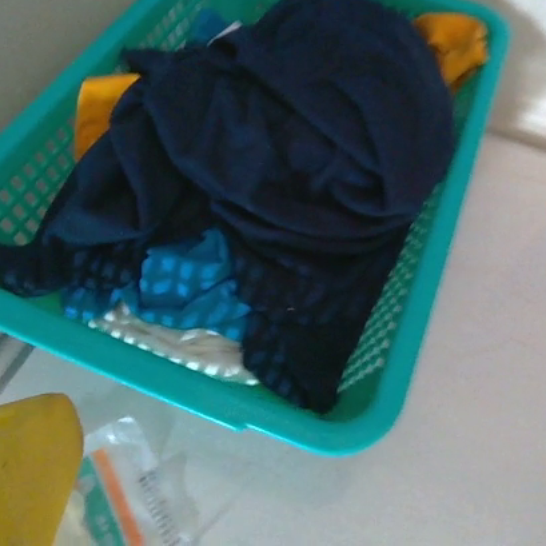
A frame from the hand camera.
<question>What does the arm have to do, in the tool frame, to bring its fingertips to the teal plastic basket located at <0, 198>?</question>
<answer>left: 19.1 centimeters; down: 4.3 centimeters; forward: 20.5 centimeters</answer>
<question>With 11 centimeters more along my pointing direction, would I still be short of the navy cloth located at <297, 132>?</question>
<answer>yes</answer>
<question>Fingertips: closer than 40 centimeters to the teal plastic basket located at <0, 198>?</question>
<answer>yes</answer>
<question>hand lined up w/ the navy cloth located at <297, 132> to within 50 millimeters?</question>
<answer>yes</answer>
